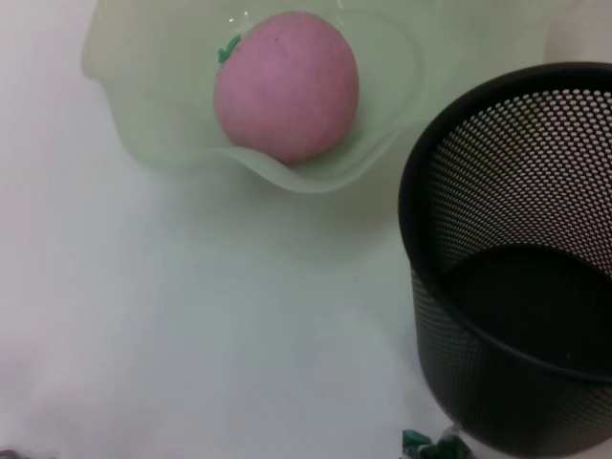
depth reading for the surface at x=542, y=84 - 6.2 inches.
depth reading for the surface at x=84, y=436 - 9.2 inches.
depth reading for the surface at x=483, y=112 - 6.3 inches.
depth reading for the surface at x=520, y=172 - 7.5 inches.
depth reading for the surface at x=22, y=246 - 11.4 inches.
